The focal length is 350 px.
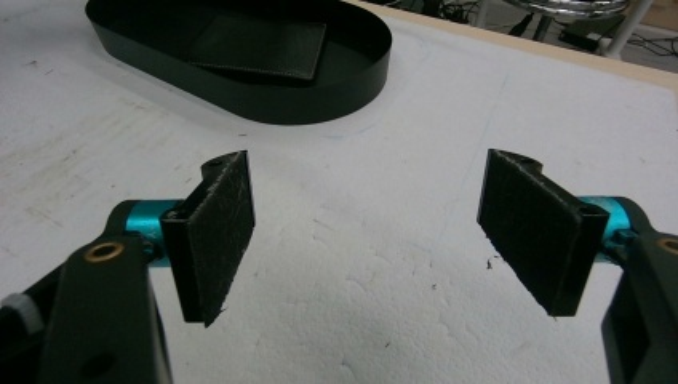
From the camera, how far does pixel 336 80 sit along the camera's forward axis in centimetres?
28.8

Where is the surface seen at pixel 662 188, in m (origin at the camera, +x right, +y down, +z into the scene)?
(0.200, -0.002, 0.213)

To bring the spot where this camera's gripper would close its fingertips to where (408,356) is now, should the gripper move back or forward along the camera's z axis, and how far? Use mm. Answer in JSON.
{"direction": "forward", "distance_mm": 35}

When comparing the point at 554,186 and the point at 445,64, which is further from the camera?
the point at 445,64

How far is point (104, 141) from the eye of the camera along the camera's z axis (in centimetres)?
23.6

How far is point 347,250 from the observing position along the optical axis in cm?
18.1

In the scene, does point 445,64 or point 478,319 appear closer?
point 478,319

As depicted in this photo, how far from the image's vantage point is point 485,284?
169 mm

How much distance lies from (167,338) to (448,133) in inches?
8.17

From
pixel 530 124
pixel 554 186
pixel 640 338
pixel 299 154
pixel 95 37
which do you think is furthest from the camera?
pixel 95 37

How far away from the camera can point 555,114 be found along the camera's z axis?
261mm

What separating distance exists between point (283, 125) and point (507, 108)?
0.559ft

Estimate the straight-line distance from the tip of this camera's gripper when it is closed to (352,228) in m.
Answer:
0.080

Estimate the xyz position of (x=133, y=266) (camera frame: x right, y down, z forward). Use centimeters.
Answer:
(-3.9, 1.4, 6.5)

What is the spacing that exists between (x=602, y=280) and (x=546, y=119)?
0.435ft

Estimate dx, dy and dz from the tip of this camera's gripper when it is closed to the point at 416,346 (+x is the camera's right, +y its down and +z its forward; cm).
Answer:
(2.5, 6.0, 3.7)

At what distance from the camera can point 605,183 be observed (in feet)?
0.706

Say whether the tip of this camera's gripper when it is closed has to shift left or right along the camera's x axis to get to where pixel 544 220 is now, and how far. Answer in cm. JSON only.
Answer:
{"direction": "right", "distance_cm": 3.9}

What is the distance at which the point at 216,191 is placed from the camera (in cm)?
8.7

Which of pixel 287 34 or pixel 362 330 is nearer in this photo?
pixel 362 330

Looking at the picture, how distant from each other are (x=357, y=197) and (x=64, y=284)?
157 millimetres

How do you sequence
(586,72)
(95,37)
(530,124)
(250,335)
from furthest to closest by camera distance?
(95,37)
(586,72)
(530,124)
(250,335)

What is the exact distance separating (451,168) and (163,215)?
0.184 meters

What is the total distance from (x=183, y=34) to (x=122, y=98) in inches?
4.27

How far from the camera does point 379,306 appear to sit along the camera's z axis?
0.530 feet

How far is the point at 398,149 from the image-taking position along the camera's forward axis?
0.766 ft

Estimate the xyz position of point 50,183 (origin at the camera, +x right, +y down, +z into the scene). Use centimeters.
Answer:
(-17.5, -0.5, 21.0)
